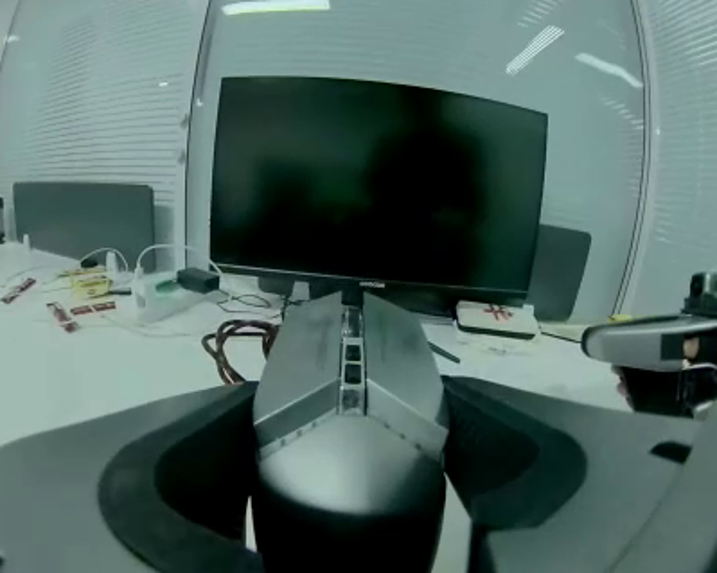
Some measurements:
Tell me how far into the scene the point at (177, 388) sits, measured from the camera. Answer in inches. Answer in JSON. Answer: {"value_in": 12.5}
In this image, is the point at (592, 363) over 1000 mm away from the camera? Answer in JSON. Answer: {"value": false}
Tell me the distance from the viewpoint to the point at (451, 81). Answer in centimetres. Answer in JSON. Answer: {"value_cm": 50.2}
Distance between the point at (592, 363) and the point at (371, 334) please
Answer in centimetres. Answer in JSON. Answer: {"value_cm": 61.6}
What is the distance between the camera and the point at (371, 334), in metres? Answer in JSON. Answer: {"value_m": 0.115}
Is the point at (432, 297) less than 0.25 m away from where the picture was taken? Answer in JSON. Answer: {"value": false}
